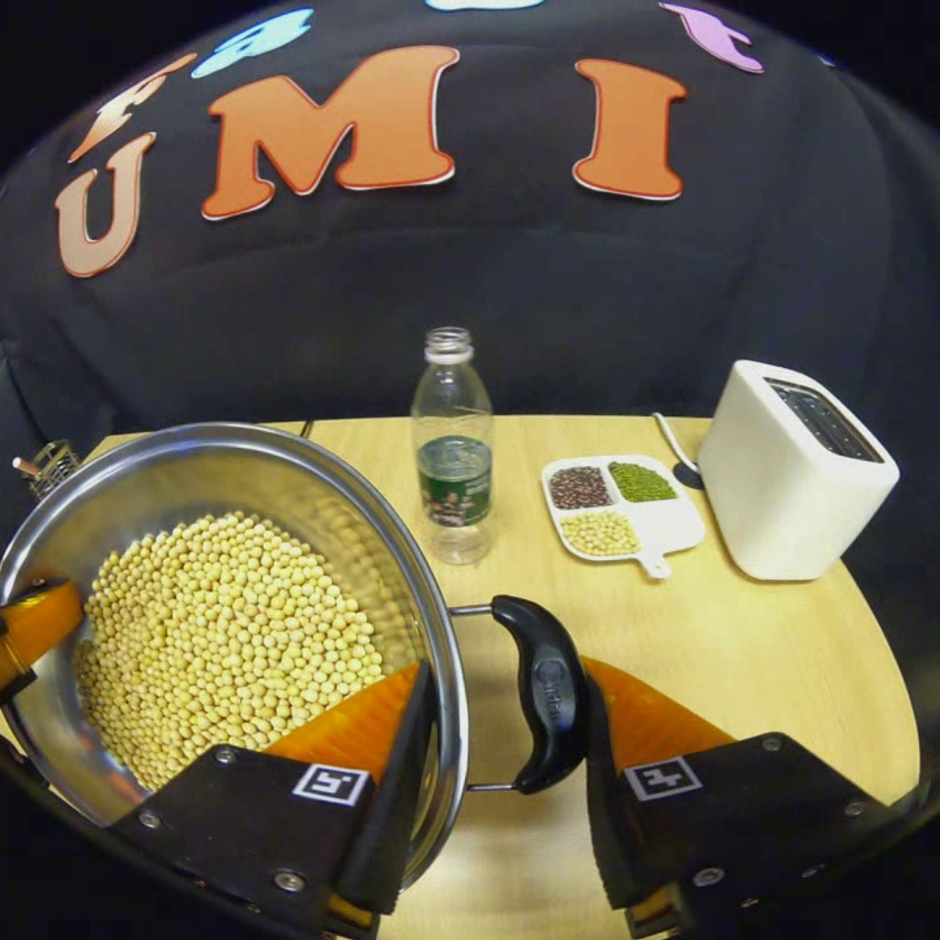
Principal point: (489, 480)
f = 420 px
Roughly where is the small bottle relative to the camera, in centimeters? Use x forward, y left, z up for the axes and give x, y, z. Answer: (26.7, 2.6, 5.7)
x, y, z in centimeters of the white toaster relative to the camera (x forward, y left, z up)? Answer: (26.0, -23.8, 1.0)
